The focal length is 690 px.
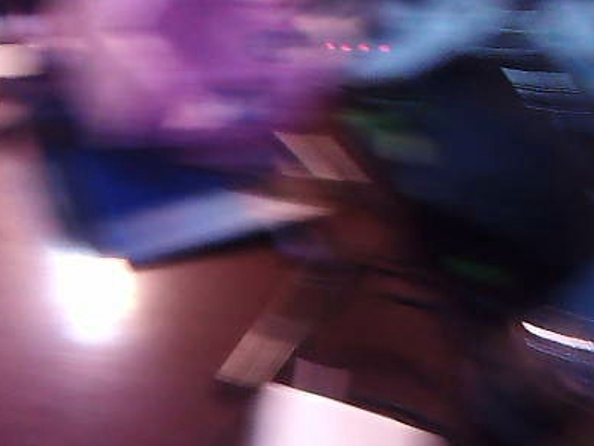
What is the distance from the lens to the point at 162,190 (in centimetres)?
40.2

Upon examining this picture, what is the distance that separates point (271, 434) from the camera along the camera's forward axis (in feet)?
1.021

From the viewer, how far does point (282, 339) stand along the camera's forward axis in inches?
15.15

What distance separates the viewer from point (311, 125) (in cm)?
51.5

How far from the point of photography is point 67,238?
0.366 m

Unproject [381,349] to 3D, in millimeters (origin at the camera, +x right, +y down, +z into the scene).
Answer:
(50, 76, 411)

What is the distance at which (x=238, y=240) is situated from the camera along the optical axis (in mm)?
418

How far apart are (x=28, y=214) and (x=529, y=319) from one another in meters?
0.281

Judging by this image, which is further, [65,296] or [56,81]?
[56,81]

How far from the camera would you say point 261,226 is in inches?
16.95

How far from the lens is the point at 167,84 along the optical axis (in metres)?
0.374

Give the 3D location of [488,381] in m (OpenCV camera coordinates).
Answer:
(0.110, 0.091, 0.397)

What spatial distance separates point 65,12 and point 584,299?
0.362 metres

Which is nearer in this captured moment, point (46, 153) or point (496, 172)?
point (46, 153)

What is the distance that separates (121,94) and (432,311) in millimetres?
236

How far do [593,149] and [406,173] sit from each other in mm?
217

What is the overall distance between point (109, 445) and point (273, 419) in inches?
2.99

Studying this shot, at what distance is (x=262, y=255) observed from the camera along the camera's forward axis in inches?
16.48

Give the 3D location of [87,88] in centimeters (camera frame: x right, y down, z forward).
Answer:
(-11.5, -7.3, 37.9)

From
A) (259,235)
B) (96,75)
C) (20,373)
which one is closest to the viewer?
(20,373)

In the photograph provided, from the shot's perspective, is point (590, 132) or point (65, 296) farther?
point (590, 132)

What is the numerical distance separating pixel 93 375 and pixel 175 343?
4.7cm

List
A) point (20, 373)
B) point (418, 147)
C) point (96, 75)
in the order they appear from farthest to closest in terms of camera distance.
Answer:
point (418, 147), point (96, 75), point (20, 373)
